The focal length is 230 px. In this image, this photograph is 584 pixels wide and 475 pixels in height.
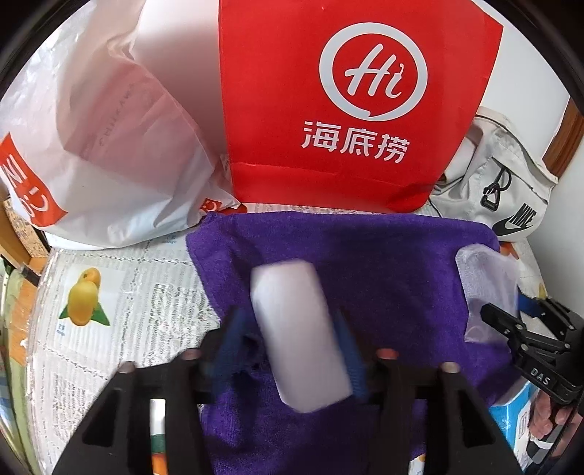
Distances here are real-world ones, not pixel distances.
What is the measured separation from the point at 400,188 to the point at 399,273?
0.292 ft

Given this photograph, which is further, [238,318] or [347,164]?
[347,164]

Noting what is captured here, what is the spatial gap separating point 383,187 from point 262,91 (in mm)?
148

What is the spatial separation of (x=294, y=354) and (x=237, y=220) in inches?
4.37

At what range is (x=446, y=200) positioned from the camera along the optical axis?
0.812 ft

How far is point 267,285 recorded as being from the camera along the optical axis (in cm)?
13.8

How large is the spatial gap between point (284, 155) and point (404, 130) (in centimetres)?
11.0

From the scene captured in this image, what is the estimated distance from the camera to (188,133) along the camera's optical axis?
0.16 m

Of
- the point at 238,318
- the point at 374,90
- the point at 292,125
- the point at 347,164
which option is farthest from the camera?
the point at 347,164

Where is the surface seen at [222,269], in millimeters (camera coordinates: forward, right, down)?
(155, -47, 11)

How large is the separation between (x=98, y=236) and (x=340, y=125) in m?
0.23

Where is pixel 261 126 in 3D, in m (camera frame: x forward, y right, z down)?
(0.161, -0.022, -0.104)

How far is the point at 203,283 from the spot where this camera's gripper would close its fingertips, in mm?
62

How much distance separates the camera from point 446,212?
0.25 metres

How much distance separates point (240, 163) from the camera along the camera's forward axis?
0.20m

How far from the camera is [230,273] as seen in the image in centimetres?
15.5

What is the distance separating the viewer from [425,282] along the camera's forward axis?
0.659 feet

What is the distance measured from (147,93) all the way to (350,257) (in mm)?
223

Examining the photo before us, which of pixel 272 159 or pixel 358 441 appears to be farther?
pixel 272 159

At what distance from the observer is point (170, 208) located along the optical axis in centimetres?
17.4

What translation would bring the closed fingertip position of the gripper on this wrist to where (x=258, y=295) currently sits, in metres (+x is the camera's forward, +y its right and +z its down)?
(0.008, -0.018, -0.008)

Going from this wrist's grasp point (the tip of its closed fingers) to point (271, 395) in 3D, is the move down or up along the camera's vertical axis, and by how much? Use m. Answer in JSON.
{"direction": "down", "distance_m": 0.061}

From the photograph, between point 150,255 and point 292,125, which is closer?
point 292,125

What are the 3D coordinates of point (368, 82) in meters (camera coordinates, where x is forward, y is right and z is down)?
(0.120, 0.059, -0.125)

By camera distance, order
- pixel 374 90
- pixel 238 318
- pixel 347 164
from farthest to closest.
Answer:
1. pixel 347 164
2. pixel 374 90
3. pixel 238 318

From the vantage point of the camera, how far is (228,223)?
0.17m

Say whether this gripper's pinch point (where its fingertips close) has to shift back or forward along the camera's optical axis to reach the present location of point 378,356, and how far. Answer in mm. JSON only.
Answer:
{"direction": "back", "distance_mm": 55}
